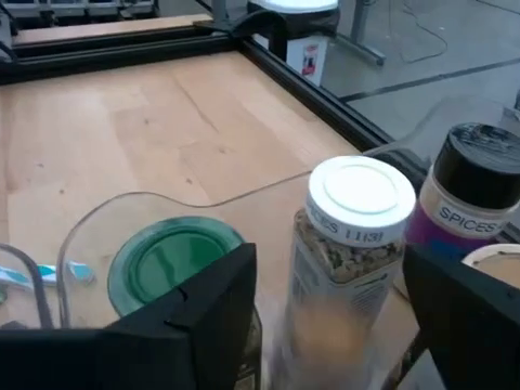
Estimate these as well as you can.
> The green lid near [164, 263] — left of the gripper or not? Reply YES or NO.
YES
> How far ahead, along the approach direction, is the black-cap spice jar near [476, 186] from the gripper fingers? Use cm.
around 6.0 cm
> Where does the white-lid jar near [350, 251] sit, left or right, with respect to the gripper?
right
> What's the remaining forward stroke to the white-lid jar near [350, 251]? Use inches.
around 1.0 in
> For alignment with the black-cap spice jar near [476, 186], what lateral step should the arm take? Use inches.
2.9 in to the right
